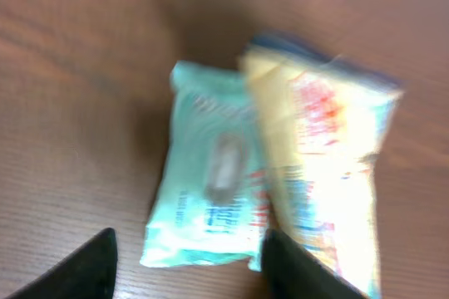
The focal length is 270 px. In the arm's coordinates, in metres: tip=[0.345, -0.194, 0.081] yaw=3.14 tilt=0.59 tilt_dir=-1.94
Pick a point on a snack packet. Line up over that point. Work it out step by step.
Snack packet: pixel (208, 223)
Where the gripper would land: (160, 216)
Offset right in the image ≈ 0.027 m
Offset up in the image ≈ -0.004 m
Image right, in the arm's axes = (cos(yaw), sin(yaw)) = (cos(3.14), sin(3.14)) = (-1.000, 0.002)
Image up, in the arm's axes = (-sin(yaw), cos(yaw)) = (-0.002, -1.000)
Move = offset right × image right + offset up × image up = 0.027 × (-1.000, 0.002) + (-0.004) × (-0.002, -1.000) = (-0.027, 0.004) m
Goal = tip + move = (0.345, -0.194) + (-0.027, 0.004) = (0.318, -0.190) m
Length of the move = √((-0.027)² + 0.004²) = 0.027 m
Already lined up (within 0.02 m)? 0.027 ≥ 0.02, so no
